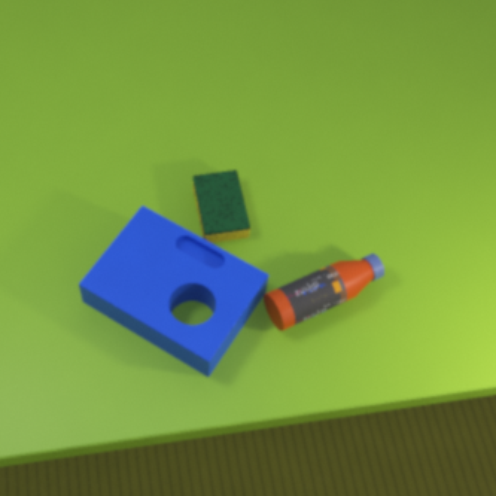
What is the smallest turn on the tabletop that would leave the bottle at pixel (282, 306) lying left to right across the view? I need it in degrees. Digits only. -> 28
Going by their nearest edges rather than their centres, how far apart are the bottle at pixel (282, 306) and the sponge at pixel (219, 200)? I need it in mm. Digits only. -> 88
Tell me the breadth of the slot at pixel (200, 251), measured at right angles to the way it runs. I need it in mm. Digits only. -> 22
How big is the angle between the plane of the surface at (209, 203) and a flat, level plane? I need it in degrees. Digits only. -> 0
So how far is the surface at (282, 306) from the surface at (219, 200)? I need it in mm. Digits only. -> 169
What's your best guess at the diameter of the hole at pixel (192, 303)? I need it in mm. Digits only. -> 53
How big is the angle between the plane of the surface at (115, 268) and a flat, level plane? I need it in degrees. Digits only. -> 0
